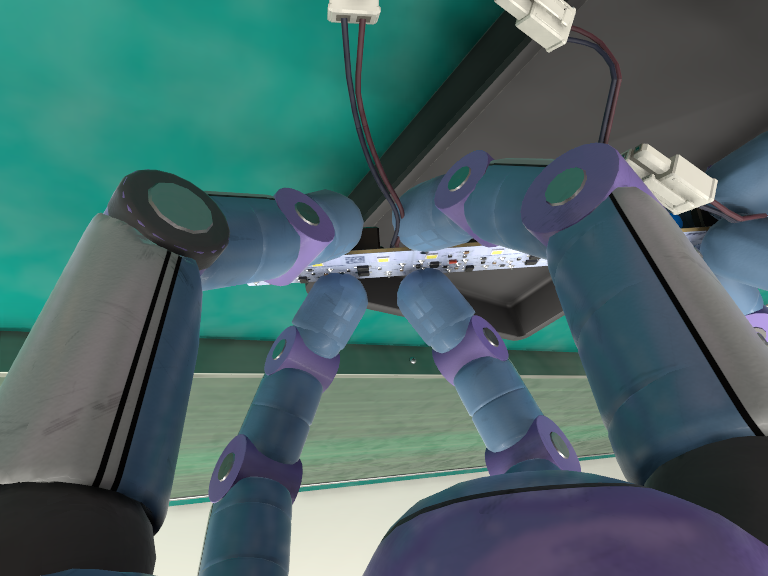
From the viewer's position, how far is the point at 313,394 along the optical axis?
6.38 inches

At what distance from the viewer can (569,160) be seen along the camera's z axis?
96 mm

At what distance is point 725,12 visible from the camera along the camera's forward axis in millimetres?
221

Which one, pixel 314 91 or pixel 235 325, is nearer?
pixel 314 91

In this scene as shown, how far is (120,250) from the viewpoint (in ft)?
0.25

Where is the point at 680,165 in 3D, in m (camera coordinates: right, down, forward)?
(0.076, -0.031, 0.121)

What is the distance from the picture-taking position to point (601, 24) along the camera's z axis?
214 millimetres

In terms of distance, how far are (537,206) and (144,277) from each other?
0.07 metres

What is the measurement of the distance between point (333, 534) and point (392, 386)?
0.57 metres

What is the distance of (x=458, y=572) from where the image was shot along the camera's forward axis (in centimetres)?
2.9

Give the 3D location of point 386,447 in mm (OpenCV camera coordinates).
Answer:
(3, 217, 646)

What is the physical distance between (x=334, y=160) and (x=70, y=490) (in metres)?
0.22

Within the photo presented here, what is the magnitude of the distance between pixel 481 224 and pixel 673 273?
57 mm

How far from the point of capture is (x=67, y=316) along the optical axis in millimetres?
66

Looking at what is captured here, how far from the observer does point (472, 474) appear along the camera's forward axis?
42.85 inches

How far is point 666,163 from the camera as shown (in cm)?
12.1

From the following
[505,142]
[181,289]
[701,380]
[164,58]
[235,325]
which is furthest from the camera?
[235,325]

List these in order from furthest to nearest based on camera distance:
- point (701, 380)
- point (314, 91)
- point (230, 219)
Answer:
point (314, 91) > point (230, 219) > point (701, 380)

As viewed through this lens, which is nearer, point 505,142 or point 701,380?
point 701,380

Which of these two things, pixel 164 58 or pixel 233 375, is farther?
pixel 233 375

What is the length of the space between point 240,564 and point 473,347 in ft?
0.31

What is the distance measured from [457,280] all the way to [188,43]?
24.5cm

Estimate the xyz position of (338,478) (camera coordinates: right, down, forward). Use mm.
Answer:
(-71, 298, 743)
